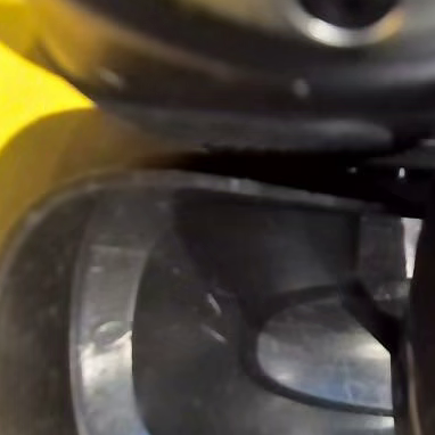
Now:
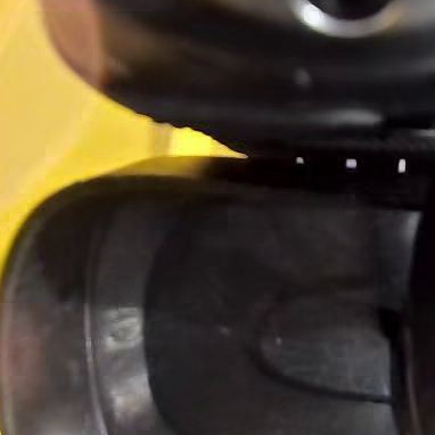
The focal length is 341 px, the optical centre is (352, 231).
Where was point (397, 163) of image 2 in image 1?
moved
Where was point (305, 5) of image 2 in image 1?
moved
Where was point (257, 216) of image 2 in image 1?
moved
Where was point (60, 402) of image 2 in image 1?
moved
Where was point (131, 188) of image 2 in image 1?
on the gripper
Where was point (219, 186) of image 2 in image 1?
on the gripper
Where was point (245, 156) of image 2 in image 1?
moved
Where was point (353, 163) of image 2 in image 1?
moved
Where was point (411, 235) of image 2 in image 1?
moved
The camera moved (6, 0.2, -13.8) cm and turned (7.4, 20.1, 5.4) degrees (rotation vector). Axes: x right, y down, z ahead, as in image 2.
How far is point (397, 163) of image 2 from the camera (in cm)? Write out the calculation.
Same point in image 1: it moved, so can't triangulate
Estimated depth ~ 6.7 cm
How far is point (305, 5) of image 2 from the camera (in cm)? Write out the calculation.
Same point in image 1: it moved, so can't triangulate
Estimated depth ~ 3.7 cm
